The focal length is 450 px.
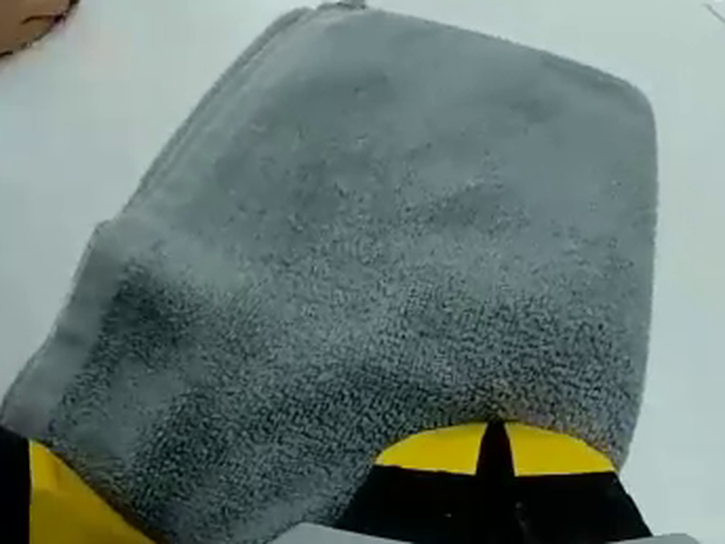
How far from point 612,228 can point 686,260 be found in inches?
1.61

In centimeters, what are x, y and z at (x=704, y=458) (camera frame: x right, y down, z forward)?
(10.9, 7.0, 10.9)

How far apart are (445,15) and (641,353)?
0.187 m

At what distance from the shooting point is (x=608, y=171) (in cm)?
14.6

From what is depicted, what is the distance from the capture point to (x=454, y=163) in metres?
0.143

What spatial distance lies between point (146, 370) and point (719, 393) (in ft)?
0.613

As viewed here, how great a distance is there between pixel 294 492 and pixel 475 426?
49 millimetres

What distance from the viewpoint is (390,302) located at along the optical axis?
12.1 centimetres

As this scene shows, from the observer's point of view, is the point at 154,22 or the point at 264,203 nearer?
the point at 264,203

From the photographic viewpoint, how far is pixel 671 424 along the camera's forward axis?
115 mm

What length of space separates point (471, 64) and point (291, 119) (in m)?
0.077

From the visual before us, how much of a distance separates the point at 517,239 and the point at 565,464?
0.239 ft

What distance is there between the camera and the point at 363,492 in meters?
0.077

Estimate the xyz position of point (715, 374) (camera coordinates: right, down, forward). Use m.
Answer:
(0.122, 0.043, 0.120)

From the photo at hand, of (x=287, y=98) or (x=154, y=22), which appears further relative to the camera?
(x=154, y=22)

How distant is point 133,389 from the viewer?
0.373 ft

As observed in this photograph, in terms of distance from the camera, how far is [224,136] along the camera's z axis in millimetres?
150

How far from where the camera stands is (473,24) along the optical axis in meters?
0.198

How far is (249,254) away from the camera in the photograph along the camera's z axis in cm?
13.0

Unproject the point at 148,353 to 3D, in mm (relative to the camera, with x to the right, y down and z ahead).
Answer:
(-63, 25, 118)

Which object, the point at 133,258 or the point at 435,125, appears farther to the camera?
the point at 435,125

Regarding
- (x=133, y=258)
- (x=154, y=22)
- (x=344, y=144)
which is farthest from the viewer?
(x=154, y=22)

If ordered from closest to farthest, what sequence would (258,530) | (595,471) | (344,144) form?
1. (595,471)
2. (258,530)
3. (344,144)
